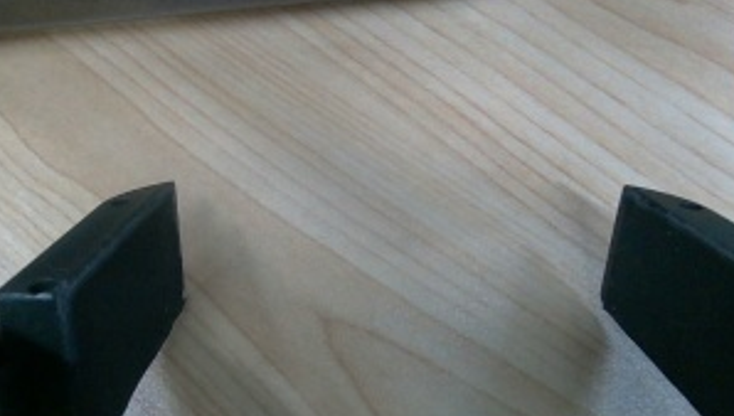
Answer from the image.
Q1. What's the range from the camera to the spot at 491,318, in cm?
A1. 10.4 centimetres

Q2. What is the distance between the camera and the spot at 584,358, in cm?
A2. 10.3 centimetres

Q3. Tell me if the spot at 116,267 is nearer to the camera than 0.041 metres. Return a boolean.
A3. false

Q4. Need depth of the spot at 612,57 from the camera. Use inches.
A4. 5.3 inches

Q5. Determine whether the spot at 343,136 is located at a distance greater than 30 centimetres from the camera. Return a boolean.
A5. false

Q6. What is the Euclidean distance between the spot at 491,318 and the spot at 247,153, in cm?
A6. 6.1 centimetres

